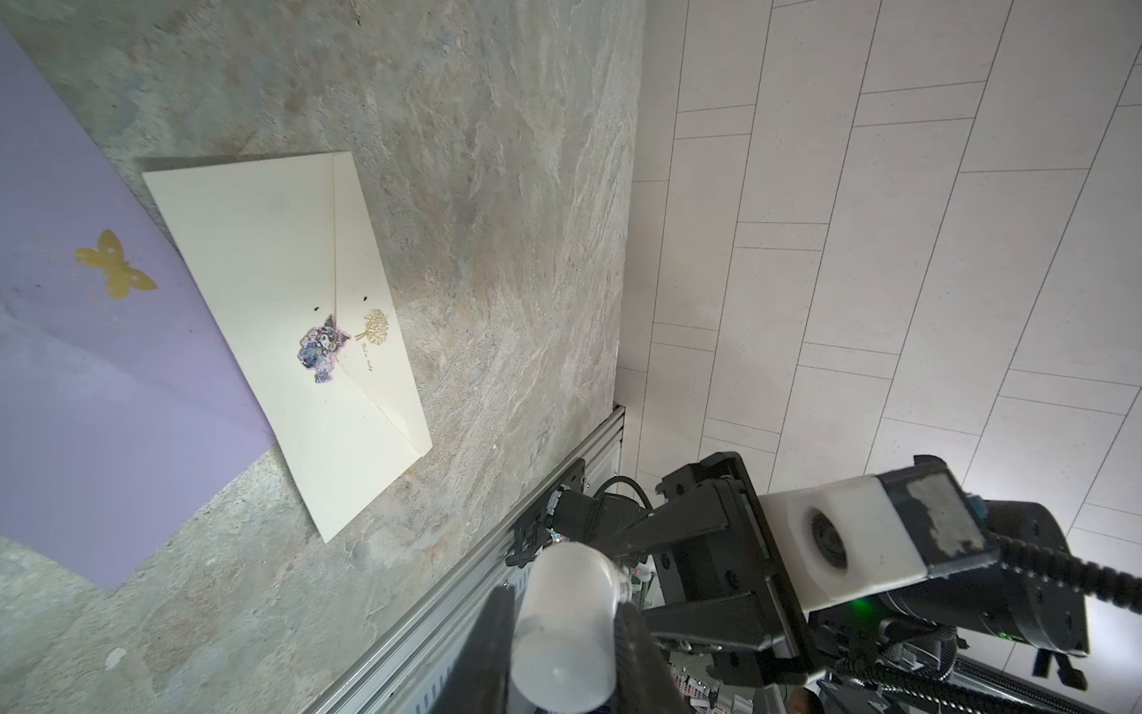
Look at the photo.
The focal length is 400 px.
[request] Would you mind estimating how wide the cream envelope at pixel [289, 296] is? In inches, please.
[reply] 4.0
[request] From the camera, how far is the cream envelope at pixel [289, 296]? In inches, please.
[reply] 9.2
